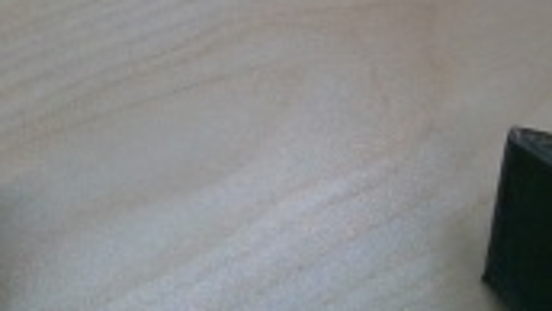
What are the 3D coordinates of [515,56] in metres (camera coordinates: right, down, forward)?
(0.042, -0.018, 0.131)

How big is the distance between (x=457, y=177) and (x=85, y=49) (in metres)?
0.066

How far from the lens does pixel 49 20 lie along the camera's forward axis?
4.72 inches

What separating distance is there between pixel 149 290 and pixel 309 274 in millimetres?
24

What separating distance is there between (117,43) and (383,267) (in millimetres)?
58

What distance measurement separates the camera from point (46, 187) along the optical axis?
0.106 meters

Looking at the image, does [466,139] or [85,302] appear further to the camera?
[466,139]

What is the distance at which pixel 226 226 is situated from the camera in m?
0.108

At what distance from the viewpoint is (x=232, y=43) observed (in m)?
0.124

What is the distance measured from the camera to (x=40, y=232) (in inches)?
4.05

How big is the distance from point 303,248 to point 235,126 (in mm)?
23

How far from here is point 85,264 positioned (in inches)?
4.01

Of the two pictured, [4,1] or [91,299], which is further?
[4,1]

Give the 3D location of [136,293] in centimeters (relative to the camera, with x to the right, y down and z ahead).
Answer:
(-2.1, 2.0, 10.1)

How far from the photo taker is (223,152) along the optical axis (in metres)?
0.114

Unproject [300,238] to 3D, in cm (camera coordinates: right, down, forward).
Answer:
(0.3, 1.3, 10.9)

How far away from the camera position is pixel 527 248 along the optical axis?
0.091m

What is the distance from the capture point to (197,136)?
11.4cm

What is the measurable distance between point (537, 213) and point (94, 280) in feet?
0.196
